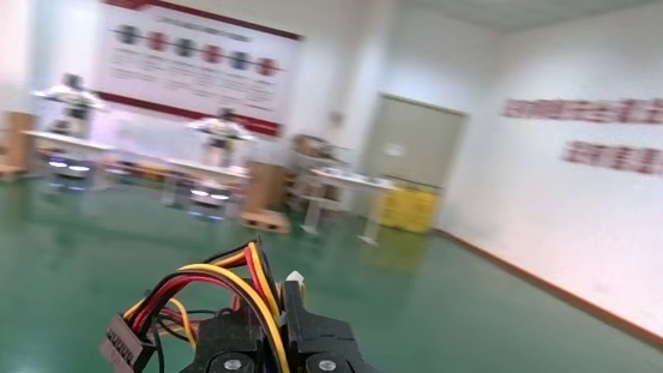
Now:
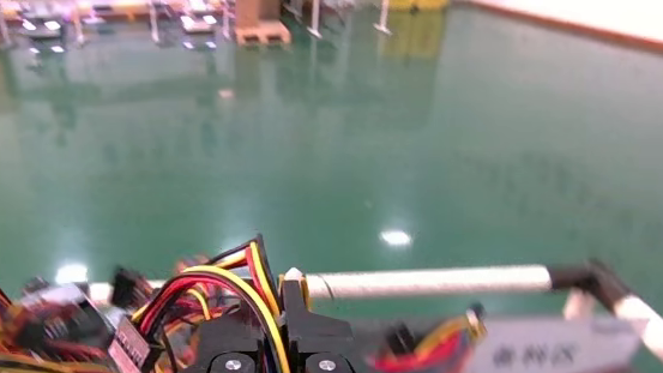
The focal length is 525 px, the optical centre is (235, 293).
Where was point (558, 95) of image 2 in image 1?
[512, 337]
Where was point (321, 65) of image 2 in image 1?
[310, 257]
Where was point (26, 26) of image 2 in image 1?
[55, 164]
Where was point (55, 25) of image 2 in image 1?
[82, 168]
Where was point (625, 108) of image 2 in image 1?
[568, 363]
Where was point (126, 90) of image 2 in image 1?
[129, 242]
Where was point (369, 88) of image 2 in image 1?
[348, 292]
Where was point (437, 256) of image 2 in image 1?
out of view
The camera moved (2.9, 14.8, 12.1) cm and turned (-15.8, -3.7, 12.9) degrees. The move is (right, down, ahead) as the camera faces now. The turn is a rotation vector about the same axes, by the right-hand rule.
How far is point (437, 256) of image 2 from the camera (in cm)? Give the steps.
Match in image 1: out of view, so can't triangulate
Depth ≈ 217.2 cm
